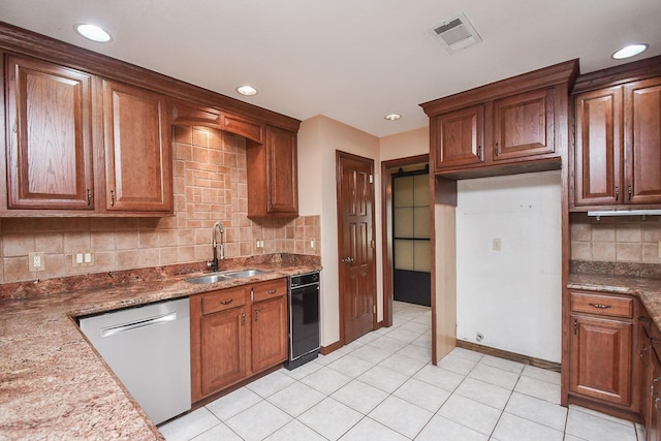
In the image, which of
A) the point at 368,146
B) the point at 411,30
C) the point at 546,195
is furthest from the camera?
the point at 368,146

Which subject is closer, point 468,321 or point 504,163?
point 504,163

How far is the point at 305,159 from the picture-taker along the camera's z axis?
3.36 metres

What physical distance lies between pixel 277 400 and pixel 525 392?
1973 millimetres

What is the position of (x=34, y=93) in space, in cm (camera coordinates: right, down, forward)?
(-175, -75, 182)

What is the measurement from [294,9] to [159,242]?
2.09 meters

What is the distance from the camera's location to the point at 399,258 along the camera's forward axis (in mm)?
5426

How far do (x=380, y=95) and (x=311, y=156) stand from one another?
96 centimetres

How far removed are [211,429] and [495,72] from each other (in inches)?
129

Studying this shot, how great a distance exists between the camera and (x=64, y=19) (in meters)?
1.65

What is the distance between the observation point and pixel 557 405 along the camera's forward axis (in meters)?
2.29

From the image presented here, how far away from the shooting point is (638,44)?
6.48 ft

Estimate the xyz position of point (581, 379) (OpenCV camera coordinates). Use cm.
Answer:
(182, 115, 223)

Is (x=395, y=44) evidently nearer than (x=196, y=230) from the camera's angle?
Yes

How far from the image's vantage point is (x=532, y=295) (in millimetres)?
2951

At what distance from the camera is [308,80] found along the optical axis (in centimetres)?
243

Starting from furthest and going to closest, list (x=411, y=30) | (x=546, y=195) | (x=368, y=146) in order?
1. (x=368, y=146)
2. (x=546, y=195)
3. (x=411, y=30)

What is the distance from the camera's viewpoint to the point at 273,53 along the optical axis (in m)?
2.04

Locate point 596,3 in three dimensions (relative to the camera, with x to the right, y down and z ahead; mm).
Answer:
(1383, -1127, 1601)

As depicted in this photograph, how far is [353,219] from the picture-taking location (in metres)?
3.62

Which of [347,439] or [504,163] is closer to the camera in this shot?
[347,439]

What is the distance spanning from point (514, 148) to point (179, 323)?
287 centimetres

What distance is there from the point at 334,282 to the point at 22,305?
2.41m
